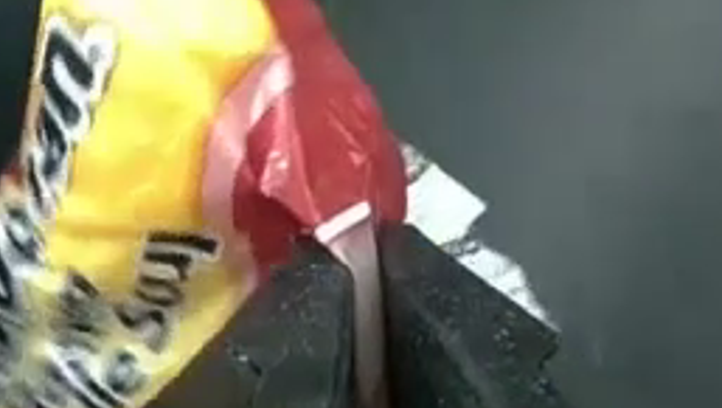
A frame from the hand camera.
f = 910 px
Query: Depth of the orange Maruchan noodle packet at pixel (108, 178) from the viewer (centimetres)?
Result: 11.0
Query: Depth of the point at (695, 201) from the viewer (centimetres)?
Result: 20.5
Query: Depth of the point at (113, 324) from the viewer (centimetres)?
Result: 12.2
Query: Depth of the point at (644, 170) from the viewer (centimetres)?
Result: 20.6
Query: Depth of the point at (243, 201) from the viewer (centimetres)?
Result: 10.4
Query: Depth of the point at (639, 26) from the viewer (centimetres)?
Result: 21.1
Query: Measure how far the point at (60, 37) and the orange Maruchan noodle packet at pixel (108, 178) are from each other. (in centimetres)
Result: 1.8
